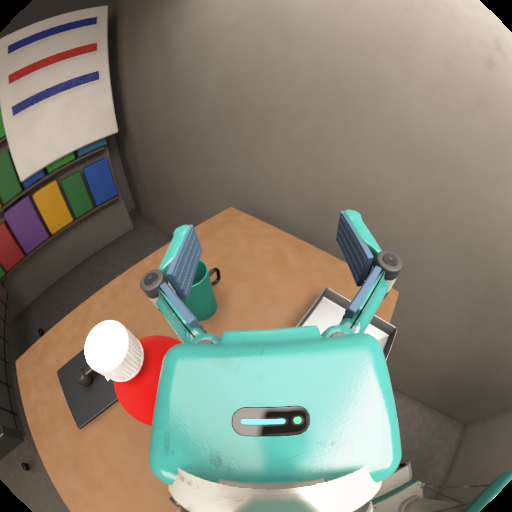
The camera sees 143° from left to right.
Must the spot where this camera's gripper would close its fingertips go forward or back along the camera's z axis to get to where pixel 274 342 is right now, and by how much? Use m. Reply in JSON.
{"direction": "back", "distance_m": 0.077}

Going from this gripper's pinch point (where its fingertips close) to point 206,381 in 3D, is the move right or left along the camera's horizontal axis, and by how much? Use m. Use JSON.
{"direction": "left", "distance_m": 0.021}

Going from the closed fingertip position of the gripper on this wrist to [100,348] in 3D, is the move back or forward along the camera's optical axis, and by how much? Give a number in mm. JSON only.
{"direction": "back", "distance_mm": 47}

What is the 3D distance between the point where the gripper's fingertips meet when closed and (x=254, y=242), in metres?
0.428

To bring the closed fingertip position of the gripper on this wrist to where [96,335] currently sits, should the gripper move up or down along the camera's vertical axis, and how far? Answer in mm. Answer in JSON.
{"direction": "down", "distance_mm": 67}

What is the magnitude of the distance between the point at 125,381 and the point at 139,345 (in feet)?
0.102

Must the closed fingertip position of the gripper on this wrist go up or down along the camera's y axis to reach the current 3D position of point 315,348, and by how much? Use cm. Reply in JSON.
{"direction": "down", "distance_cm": 4.3}

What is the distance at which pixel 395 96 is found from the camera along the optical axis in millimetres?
297

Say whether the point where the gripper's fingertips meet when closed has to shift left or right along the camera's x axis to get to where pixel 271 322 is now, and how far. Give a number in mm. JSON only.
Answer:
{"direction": "right", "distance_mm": 23}

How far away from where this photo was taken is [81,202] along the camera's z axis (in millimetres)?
1293

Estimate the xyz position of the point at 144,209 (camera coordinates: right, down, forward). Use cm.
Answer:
(-126.5, -52.8, 204.7)

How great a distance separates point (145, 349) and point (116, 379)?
0.117 feet

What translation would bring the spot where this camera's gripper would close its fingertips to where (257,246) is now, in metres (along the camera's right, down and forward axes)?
(-0.004, -0.008, 0.415)

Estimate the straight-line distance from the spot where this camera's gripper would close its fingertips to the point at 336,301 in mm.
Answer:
333

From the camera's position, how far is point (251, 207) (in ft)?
2.855

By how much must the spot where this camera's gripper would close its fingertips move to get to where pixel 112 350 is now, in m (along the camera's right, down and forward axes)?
(-0.090, 0.072, -0.046)

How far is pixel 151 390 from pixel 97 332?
2.17 inches

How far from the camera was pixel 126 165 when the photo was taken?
1791 millimetres

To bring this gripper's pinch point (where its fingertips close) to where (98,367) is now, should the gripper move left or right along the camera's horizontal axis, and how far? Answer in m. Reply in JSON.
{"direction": "left", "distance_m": 0.097}

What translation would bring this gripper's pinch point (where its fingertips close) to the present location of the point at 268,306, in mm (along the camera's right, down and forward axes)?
(18, 121, 278)
